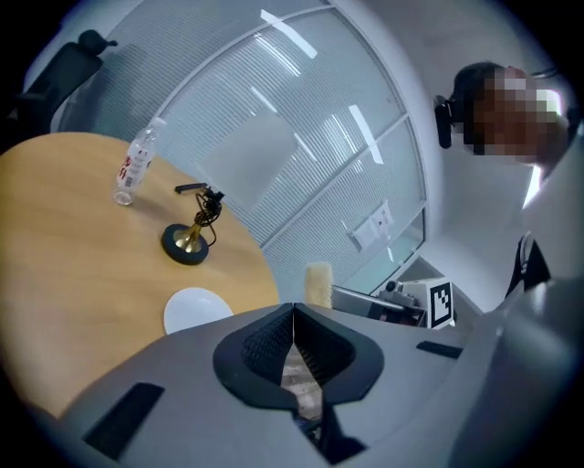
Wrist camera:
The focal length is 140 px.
How much more distant from the viewpoint is point (182, 315) than point (230, 339)?
0.145 meters, approximately.
Give me the depth of point (245, 196).
0.244 meters.
Please report the distance between the lens and point (380, 244).
Approximately 1.375 meters.
Which of these two is further from the camera: point (307, 132), point (379, 231)?
Point (379, 231) lies farther out.
distance from camera to point (178, 148)?
It's about 0.585 meters away.
Q: distance between point (182, 315) and point (245, 196)?
Straight line: 0.263 meters.
Not the pixel distance, the real one: how far is point (307, 132) from point (178, 148)?
That's roughly 0.778 meters.
